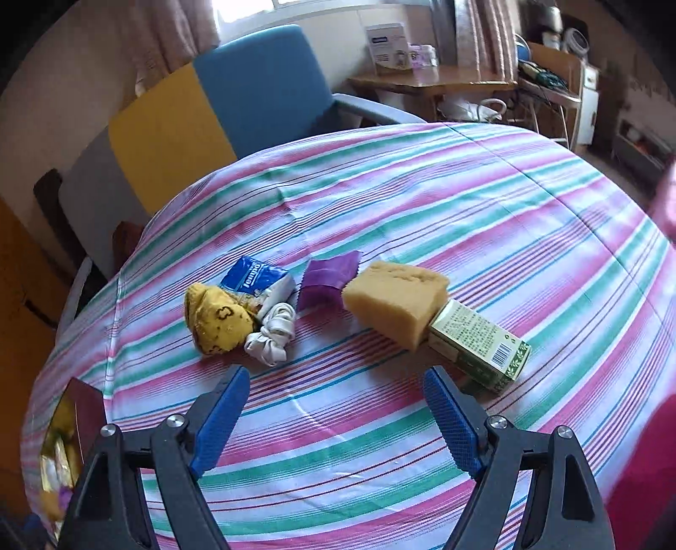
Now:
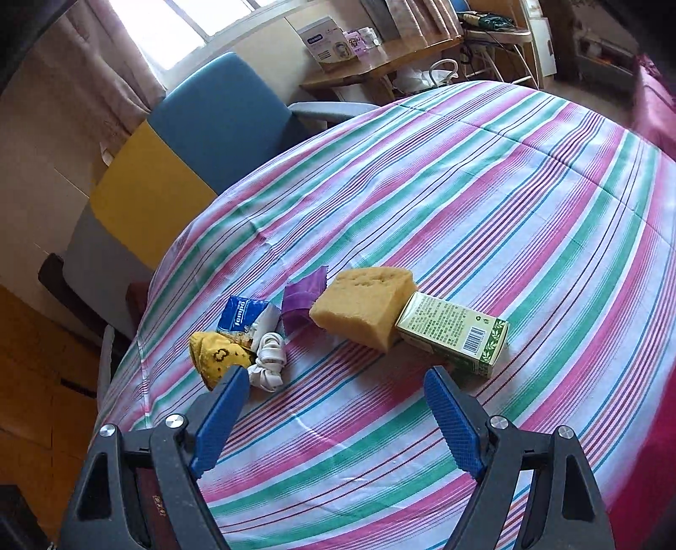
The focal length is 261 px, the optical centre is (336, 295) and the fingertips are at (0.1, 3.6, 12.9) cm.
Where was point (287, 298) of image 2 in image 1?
[314, 272]
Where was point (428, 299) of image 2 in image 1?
[463, 308]
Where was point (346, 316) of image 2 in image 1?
[388, 303]
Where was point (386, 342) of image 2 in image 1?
[417, 340]
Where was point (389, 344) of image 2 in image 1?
[418, 342]
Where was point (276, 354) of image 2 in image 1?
[286, 327]
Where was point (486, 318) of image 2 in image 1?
[513, 338]
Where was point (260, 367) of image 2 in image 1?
[265, 336]
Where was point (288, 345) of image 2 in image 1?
[298, 321]
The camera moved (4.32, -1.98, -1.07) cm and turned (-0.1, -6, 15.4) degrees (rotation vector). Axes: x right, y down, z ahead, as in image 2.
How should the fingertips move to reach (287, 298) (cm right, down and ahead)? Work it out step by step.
In image 1: (314, 272)
Lens distortion: small
Without the rotation = (314, 272) rotated by (0.1, 6, -15.4) degrees = (336, 275)
Shift in x = 336 − 287 = 49 px
Pixels from centre = 336 − 336 = 0 px
Depth = (focal length × move right − pixels from centre × move ahead) ÷ shift = (261 × 4.32 − 0 × (-1.07)) ÷ 49 = (1127.52 − 0) ÷ 49 = 1127.52 ÷ 49 = 23.0 cm
Right of the camera = (x − centre x) × depth ÷ focal length = (287 − 336) × 23.0 ÷ 261 = -4.3 cm
Down from the camera = (y − centre y) × depth ÷ focal length = (298 − 295) × 23.0 ÷ 261 = 0.3 cm
From the fingertips = (right, down, depth) − fingertips = (-4.3, 0.3, 23.0) − (0.1, 3.6, 12.9) = (-4.4, -3.3, 10.1) cm
Would closing now pinch that exact spot? no
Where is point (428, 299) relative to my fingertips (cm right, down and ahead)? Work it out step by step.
In image 1: (463, 308)
Lens distortion: too large to triangulate
Depth ≈ 16.7 cm
Right of the camera ≈ 6.2 cm
Down from the camera ≈ 0.2 cm
From the fingertips = (right, down, depth) − fingertips = (6.2, 0.2, 16.7) − (0.1, 3.6, 12.9) = (6.1, -3.4, 3.8) cm
Would closing now pinch that exact spot? no
